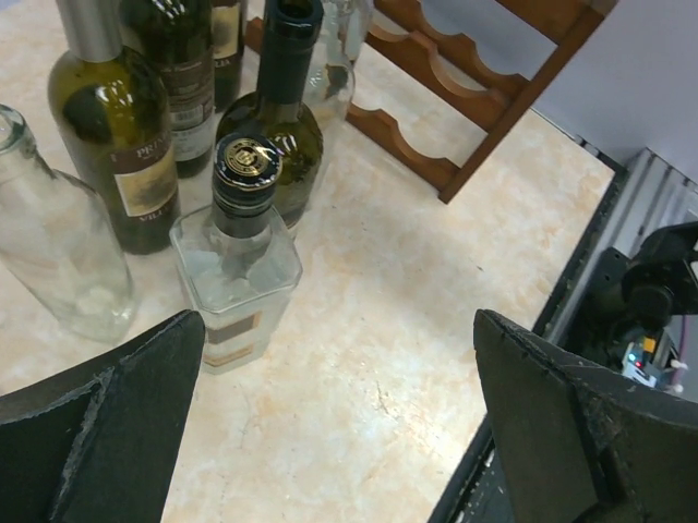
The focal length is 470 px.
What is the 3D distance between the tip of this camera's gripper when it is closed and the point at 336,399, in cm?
31.6

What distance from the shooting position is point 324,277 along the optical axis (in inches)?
19.44

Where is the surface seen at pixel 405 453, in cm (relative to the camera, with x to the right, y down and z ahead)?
(5.2, 18.0, 44.1)

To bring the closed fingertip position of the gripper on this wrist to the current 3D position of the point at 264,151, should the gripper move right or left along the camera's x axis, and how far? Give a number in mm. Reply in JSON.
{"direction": "left", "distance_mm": 33}

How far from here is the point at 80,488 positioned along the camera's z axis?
77 millimetres

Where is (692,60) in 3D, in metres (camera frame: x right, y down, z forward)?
(0.433, -0.254, 0.601)

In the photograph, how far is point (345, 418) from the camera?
1.442ft

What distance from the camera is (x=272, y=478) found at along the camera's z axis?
1.321 feet

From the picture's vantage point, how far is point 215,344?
0.32 m

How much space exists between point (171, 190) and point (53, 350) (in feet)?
0.57

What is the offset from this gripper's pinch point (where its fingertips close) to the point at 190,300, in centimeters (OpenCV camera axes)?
(-8.9, 0.3, 12.4)

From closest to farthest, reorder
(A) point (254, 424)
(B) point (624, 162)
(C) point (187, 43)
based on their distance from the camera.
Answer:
(C) point (187, 43)
(A) point (254, 424)
(B) point (624, 162)

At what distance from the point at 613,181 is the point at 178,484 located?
26.41 inches

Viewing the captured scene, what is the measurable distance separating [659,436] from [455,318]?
45.5 centimetres

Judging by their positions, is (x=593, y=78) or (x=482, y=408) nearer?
(x=482, y=408)

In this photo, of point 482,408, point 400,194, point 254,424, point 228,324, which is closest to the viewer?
point 228,324

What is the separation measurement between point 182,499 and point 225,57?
16.20 inches

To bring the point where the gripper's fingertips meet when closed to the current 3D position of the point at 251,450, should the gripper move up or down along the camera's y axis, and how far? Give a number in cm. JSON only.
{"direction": "down", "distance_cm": 14.6}

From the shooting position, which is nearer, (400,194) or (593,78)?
(400,194)

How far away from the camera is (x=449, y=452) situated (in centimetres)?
45.1

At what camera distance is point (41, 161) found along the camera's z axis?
232 millimetres

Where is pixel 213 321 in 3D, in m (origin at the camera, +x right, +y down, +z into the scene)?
(-0.080, 0.036, 0.275)

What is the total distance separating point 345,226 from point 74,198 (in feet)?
1.00

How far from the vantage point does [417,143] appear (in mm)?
605

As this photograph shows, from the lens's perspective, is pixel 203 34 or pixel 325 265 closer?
pixel 203 34

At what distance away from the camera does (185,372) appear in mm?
132

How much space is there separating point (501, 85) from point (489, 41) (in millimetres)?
94
